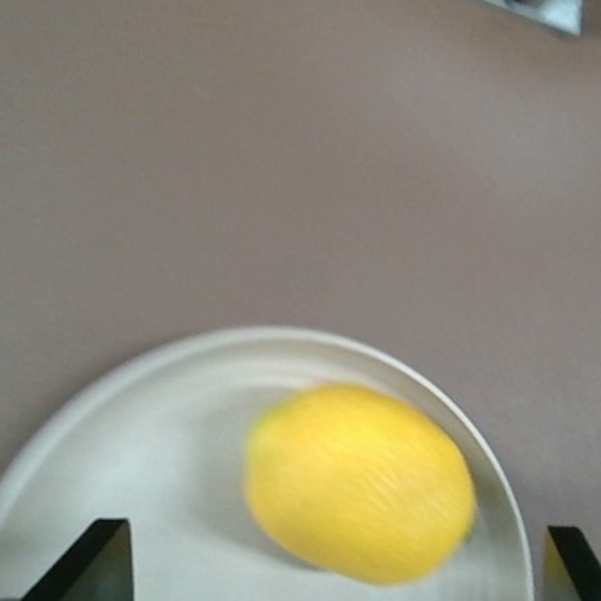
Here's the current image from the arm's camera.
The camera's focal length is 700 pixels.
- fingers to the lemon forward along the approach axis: 4.4 cm
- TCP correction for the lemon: right 0.3 cm and up 0.1 cm
